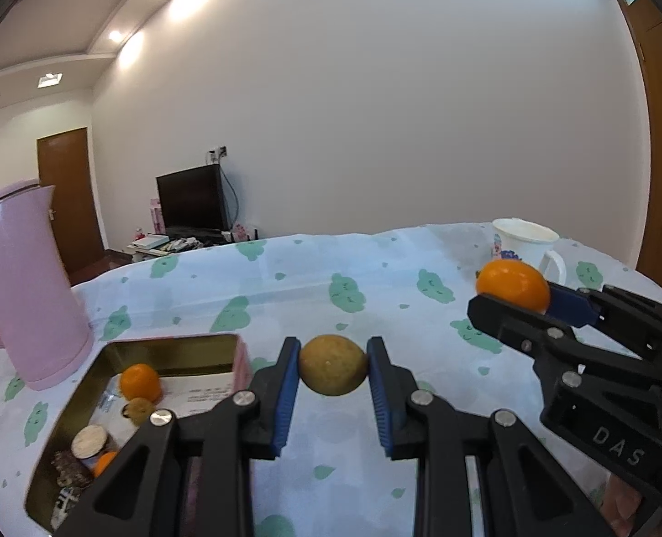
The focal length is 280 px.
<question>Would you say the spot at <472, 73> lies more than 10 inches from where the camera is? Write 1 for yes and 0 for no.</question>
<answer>1</answer>
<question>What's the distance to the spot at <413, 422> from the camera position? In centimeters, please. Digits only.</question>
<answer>7.0</answer>
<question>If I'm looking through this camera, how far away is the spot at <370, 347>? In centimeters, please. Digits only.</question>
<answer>11.0</answer>
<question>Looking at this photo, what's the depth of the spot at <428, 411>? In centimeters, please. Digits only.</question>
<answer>6.9</answer>
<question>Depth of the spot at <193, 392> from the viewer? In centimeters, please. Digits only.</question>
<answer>20.4</answer>
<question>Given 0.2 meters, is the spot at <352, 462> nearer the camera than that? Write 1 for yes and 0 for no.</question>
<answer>1</answer>
